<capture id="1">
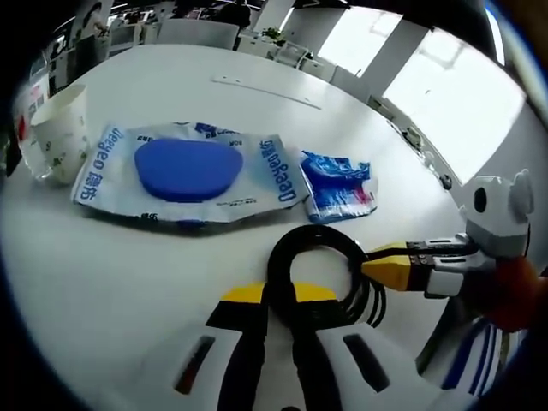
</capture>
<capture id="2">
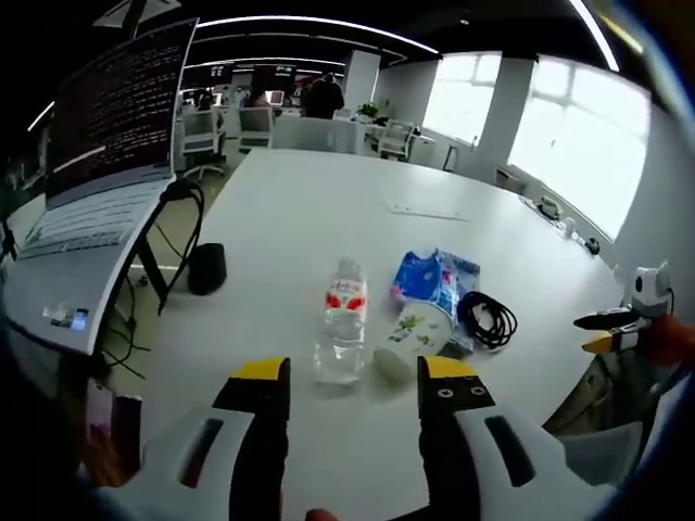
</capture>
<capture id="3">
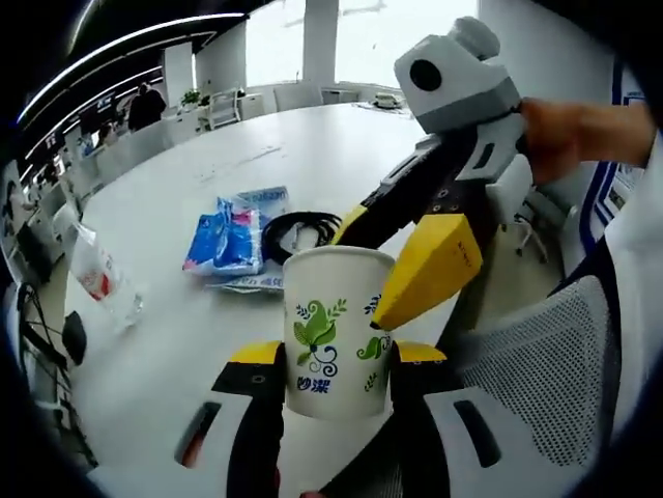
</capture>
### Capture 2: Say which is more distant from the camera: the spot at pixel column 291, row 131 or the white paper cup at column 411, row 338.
the spot at pixel column 291, row 131

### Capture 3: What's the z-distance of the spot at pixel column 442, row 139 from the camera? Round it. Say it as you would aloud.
thirteen centimetres

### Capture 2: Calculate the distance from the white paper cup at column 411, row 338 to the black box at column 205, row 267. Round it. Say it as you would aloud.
twenty-eight centimetres

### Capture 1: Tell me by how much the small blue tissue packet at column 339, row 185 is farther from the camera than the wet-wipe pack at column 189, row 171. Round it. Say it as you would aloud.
eight centimetres

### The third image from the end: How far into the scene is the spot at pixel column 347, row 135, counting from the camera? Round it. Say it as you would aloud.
thirty-nine centimetres

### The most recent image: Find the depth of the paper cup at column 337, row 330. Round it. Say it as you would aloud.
nine centimetres

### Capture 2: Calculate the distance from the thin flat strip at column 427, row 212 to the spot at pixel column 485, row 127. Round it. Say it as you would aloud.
three hundred eleven centimetres

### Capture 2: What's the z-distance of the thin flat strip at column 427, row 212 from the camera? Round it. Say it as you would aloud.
sixty-three centimetres

